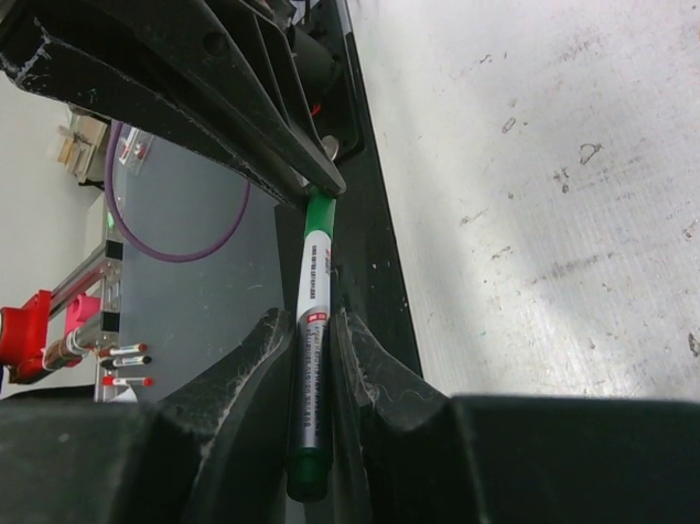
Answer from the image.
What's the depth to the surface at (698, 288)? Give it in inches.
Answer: 9.7
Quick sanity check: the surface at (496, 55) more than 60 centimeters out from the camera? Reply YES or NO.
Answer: NO
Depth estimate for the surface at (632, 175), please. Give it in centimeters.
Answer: 27.8
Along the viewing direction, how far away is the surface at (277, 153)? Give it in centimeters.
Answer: 18.7
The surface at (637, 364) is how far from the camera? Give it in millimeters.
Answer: 257
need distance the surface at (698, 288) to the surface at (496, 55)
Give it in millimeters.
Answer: 208
